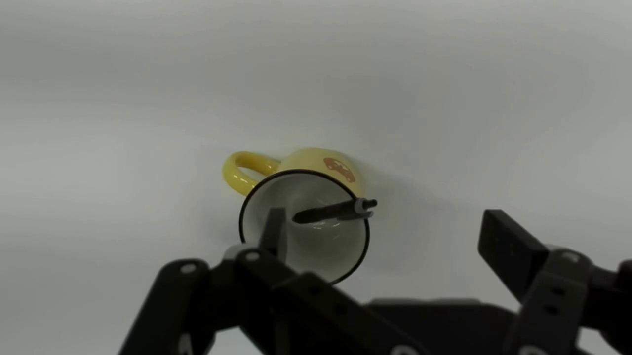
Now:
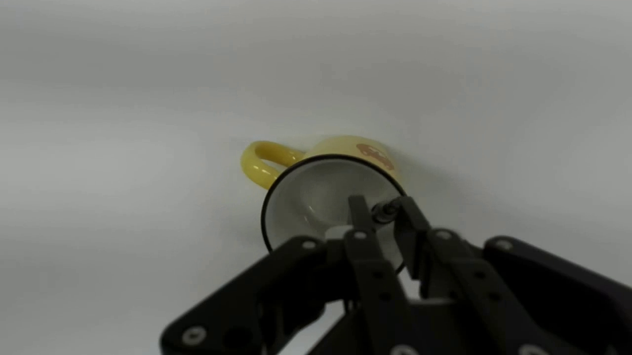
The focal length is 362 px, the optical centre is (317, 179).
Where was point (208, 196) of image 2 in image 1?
[193, 201]
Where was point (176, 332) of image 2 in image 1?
on the gripper
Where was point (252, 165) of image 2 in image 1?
[232, 175]
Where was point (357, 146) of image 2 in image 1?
[324, 160]
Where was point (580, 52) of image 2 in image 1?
[512, 79]
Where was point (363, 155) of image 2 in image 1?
[328, 169]
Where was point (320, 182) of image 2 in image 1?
[294, 188]
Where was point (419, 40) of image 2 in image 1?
[378, 67]
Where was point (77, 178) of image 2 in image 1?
[71, 184]
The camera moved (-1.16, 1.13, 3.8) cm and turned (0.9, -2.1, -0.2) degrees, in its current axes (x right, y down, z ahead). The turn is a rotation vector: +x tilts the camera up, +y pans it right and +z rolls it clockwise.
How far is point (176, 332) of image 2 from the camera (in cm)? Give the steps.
Same point in image 1: it moves with the camera, so can't triangulate
Depth ≈ 8.3 cm
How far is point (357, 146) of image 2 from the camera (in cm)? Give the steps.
Same point in image 1: (324, 160)
Lens distortion: small
Without the rotation = (324, 160) rotated by (-0.9, 2.1, 0.2) degrees = (337, 166)
Disparity in x = 337 − 357 = -20 px
Pixels from centre = 337 − 317 = 20 px
Depth = (focal length × move right − pixels from centre × move ahead) / disparity = (362 × (-1.16) − 20 × 3.8) / (-20) = (-419.92 − 76) / (-20) = -495.92 / (-20) = 24.8 cm
